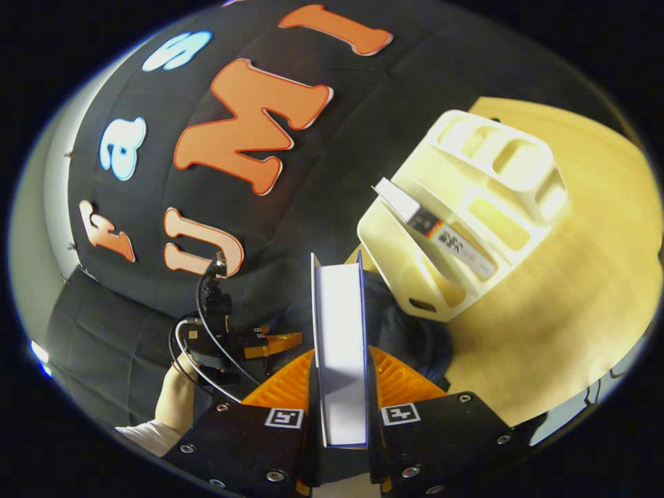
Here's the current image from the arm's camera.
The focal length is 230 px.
Operator: Who's farther from the camera here, the spot at column 359, row 362 or the spot at column 391, row 100?
Robot: the spot at column 391, row 100
Operator: Find the distance between the spot at column 250, row 153 and the camera.
Robot: 46.7 cm
Operator: What's the z-distance of the spot at column 259, row 171 from the camera?
Robot: 50.4 cm
Operator: Distance of the spot at column 435, row 184 from the lens?
Robot: 40.5 cm
